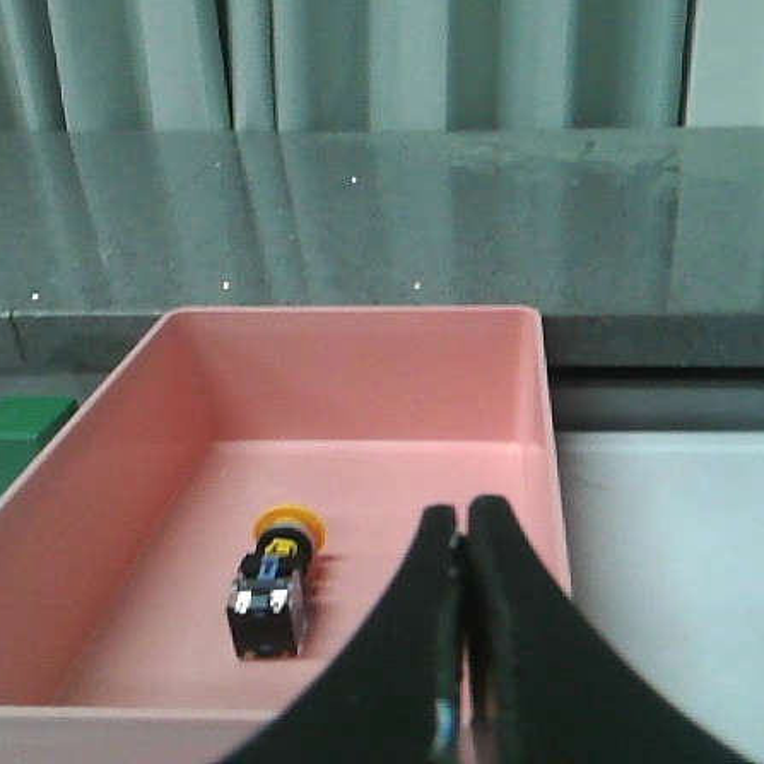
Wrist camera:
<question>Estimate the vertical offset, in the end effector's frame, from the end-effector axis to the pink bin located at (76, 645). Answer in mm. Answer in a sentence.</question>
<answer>For the arm to point straight at the pink bin located at (76, 645), its up/down shift in the gripper's own frame is 210 mm down.</answer>
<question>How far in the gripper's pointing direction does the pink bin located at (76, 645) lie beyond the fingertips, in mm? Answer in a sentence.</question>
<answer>Moving straight along its axis, the tool tip reaches the level of the pink bin located at (76, 645) after 228 mm.</answer>
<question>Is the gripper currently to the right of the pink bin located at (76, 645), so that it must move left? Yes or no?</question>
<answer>yes</answer>
